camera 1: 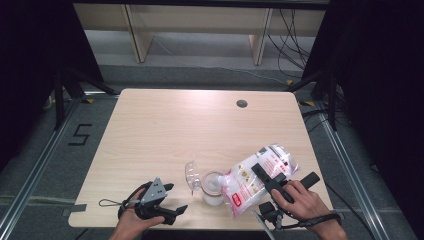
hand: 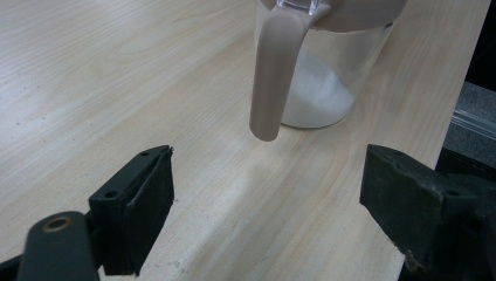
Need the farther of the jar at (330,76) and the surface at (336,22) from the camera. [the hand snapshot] jar at (330,76)
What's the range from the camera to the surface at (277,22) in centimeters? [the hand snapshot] 10.2
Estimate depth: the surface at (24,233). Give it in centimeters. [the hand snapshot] 13.3
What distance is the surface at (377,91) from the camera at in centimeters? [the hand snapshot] 21.3
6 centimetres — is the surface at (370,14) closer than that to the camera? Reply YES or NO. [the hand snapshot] NO
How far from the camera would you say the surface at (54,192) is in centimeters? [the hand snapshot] 14.8
